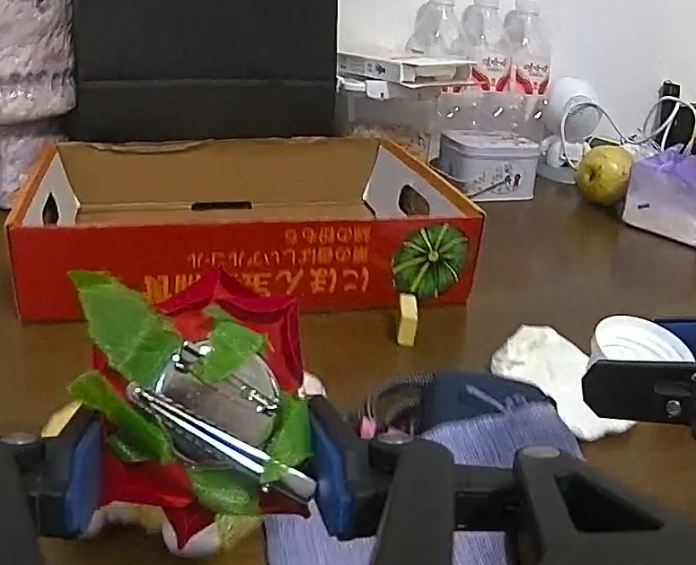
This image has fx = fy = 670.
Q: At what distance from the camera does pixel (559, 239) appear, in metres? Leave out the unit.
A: 0.648
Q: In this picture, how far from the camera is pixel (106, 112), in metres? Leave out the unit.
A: 0.598
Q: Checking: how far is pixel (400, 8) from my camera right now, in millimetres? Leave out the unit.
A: 757
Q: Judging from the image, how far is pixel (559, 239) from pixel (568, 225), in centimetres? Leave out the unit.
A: 4.5
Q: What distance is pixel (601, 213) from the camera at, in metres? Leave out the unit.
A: 0.729
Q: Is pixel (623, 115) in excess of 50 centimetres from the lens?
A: yes
